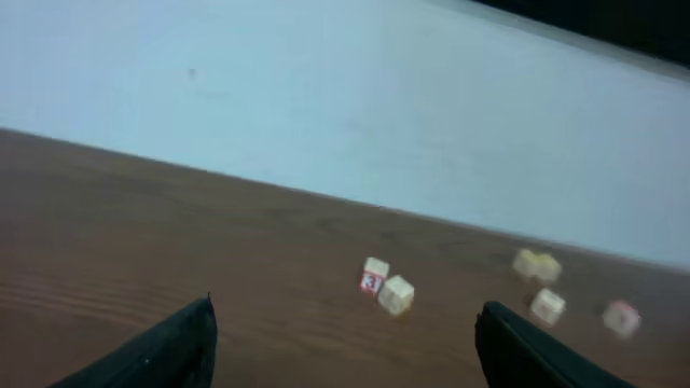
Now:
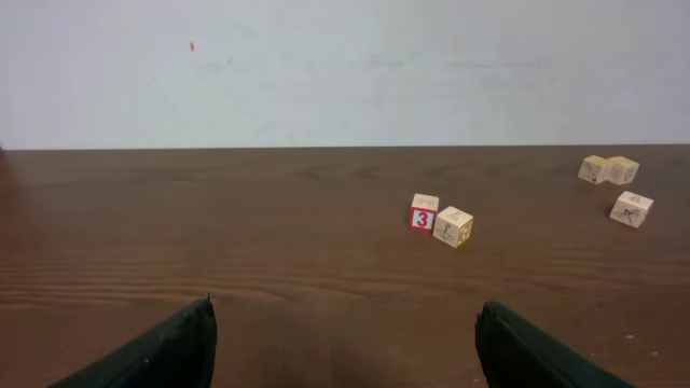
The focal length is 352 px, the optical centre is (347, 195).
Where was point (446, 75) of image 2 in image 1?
[416, 153]
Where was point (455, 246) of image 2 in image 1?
[395, 314]
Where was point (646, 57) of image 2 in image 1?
[578, 176]
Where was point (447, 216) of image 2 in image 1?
[394, 285]
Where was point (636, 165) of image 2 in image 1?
[560, 267]
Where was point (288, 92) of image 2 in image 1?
[272, 133]
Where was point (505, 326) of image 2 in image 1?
on the gripper
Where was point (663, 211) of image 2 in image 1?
[575, 314]
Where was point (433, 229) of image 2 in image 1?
[379, 293]
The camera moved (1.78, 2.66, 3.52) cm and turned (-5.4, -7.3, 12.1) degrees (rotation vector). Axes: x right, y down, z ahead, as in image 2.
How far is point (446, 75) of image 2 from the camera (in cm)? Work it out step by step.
Match in image 1: (416, 153)
Lens distortion: small
Corrected for the turn = (416, 153) rotated by (5.4, 7.3, -12.1) degrees = (451, 98)
Disparity in y = 98 - 75 = 23 px
Pixels from centre = 98 - 195 = -97 px
Depth = (focal length · move down - pixels from centre · move ahead) / disparity = (352 · 2.66 - (-97) · 3.52) / 23 = (936.32 - (-341.44)) / 23 = 1277.76 / 23 = 55.6 cm
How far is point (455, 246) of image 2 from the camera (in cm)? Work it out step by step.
Match in image 1: (395, 314)
Lens distortion: small
Corrected for the turn = (395, 314) rotated by (5.4, 7.3, -12.1) degrees = (460, 264)
Disparity in y = 264 - 246 = 18 px
Pixels from centre = 264 - 195 = 69 px
Depth = (focal length · move down - pixels from centre · move ahead) / disparity = (352 · 2.66 - 69 · 3.52) / 18 = (936.32 - 242.88) / 18 = 693.44 / 18 = 38.5 cm
